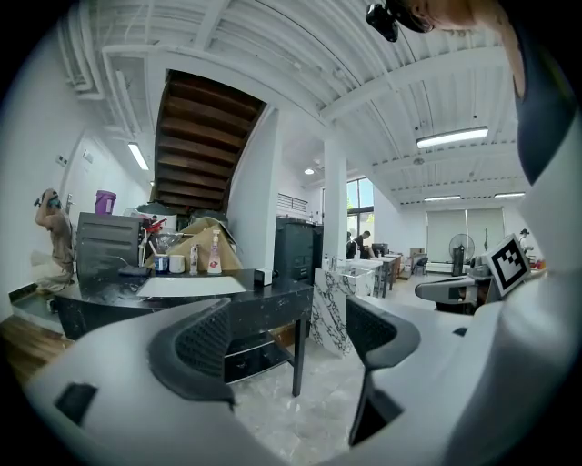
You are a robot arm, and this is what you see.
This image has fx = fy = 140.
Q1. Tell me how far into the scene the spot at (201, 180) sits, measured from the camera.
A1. 1953 mm

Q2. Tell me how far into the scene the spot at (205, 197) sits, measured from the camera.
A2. 2233 mm

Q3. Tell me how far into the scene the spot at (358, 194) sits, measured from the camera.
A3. 5757 mm

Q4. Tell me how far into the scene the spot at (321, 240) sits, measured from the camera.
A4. 2024 mm

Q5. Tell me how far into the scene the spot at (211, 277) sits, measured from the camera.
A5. 658 mm

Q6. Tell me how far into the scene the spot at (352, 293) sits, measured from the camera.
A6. 1017 mm

